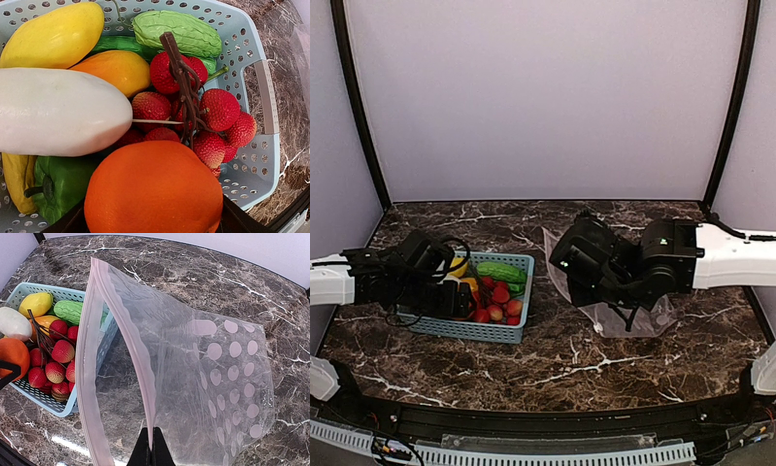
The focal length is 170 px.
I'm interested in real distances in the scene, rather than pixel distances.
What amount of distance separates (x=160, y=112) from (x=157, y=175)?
73 millimetres

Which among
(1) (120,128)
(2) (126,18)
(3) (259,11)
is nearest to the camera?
(1) (120,128)

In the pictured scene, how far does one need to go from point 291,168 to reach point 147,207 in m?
0.377

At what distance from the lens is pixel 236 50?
0.574 feet

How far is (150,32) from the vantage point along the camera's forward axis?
126mm

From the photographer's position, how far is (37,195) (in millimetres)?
103

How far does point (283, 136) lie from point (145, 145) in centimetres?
32.1

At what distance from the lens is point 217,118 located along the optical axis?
0.129 m

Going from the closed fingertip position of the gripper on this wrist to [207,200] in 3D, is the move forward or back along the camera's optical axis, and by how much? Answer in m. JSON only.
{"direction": "back", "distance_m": 0.029}

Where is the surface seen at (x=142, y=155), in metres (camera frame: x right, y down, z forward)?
(-0.004, 0.018, 0.075)

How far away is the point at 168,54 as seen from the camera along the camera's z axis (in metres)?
0.082

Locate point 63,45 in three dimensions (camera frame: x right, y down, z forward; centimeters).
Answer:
(-6.7, -5.5, 10.8)

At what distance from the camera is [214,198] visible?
0.066 m

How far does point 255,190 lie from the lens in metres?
0.141

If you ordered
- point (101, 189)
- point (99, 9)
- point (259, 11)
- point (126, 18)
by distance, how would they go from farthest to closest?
point (259, 11), point (126, 18), point (99, 9), point (101, 189)

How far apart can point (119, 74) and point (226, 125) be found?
0.327 feet

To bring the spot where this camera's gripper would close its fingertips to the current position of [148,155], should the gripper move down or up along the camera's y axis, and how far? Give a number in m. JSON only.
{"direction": "up", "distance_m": 0.036}

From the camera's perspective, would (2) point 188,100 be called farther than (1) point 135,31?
No

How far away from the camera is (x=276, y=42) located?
28.9 cm

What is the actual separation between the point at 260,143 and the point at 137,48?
168 mm

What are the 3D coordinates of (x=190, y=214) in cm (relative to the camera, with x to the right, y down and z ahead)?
(1.6, 3.9, 5.8)

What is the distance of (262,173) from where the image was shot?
0.148 metres

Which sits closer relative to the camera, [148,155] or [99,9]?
[148,155]

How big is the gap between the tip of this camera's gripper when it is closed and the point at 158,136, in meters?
0.051

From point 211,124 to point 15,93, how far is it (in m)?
0.140

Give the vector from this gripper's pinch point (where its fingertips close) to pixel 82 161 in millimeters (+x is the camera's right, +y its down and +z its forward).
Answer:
(-47, -25, 7)

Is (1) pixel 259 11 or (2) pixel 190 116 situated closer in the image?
(2) pixel 190 116
